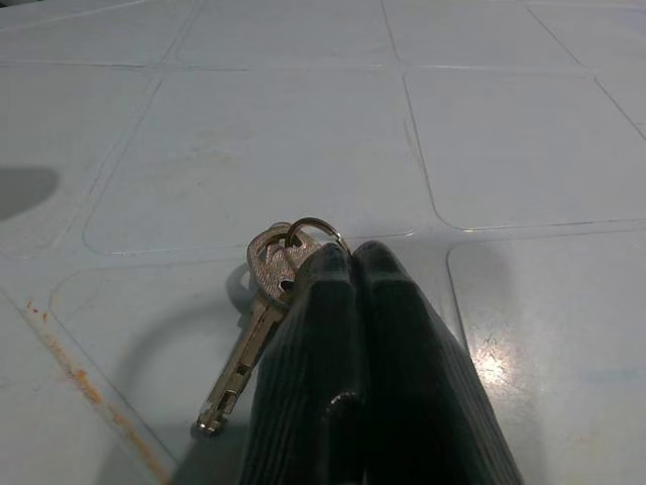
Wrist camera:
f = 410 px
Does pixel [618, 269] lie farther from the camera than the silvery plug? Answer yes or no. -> no silvery plug in view
